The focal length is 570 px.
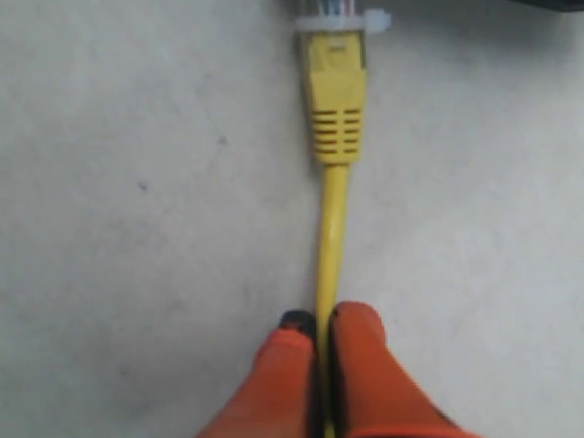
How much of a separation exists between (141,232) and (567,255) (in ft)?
0.385

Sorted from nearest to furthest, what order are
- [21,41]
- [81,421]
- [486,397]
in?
[21,41] → [81,421] → [486,397]

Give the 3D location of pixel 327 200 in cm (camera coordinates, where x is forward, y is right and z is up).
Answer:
(11.8, 0.7, 0.4)

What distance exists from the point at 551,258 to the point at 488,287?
0.022 meters

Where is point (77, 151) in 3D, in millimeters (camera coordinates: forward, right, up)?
(108, -40, 13)

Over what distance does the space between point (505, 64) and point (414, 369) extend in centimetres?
8.1

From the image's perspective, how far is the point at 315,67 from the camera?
0.107m

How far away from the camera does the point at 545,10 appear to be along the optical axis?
13.5cm

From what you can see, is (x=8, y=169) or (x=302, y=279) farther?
(x=302, y=279)

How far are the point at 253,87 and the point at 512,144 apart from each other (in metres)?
0.070

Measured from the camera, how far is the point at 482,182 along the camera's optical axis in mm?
142

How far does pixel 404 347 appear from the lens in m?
0.148

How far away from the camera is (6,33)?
3.90 inches

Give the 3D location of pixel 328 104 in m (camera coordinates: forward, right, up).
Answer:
(0.109, 0.007, 0.022)

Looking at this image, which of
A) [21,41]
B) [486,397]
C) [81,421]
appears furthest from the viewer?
[486,397]

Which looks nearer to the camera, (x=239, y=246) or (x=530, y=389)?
(x=239, y=246)

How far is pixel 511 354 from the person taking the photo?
162 mm

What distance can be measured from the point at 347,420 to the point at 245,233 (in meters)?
0.052

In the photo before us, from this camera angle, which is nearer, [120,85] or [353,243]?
[120,85]

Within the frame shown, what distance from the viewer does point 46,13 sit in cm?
10.0

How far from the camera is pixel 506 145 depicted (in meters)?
0.142

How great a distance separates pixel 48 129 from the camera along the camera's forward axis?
10.5cm

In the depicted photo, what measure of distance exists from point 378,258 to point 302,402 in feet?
0.202
